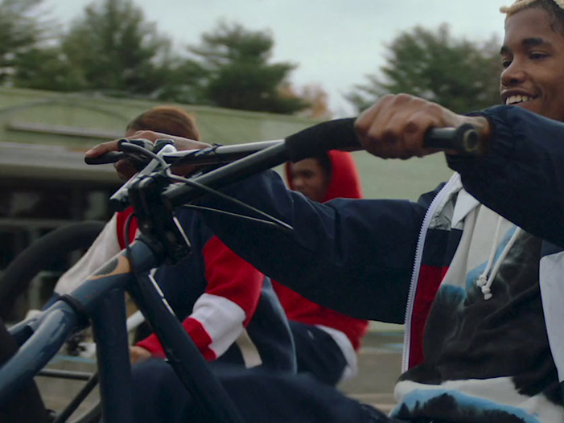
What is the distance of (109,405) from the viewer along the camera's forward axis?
179cm

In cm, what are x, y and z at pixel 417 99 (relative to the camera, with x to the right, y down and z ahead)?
(19, -16, 164)

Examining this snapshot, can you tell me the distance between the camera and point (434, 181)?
23.5m

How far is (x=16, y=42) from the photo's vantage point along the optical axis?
134 ft

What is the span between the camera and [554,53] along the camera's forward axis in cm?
233

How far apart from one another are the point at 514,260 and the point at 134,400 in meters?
0.72

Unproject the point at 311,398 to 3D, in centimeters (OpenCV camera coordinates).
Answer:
(5, 33, 200)

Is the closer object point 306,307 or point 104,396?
point 104,396

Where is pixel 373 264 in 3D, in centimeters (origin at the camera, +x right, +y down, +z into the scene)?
(19, 11, 237)

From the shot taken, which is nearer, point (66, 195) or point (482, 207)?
point (482, 207)

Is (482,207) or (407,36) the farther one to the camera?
(407,36)

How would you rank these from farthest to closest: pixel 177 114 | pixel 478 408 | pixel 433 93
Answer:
1. pixel 433 93
2. pixel 177 114
3. pixel 478 408

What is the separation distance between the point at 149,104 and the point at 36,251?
23.4m

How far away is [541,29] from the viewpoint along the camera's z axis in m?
2.34

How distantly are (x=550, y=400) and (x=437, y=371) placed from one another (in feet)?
0.80

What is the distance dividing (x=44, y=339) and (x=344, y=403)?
57 centimetres

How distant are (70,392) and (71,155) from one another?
17.4 meters

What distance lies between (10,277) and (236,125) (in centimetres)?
1942

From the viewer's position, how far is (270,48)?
43990 millimetres

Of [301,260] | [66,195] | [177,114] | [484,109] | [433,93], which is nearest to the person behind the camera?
[484,109]

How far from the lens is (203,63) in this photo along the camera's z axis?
44.1 meters

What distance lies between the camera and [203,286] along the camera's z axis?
3.47 m

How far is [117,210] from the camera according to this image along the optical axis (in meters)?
2.17
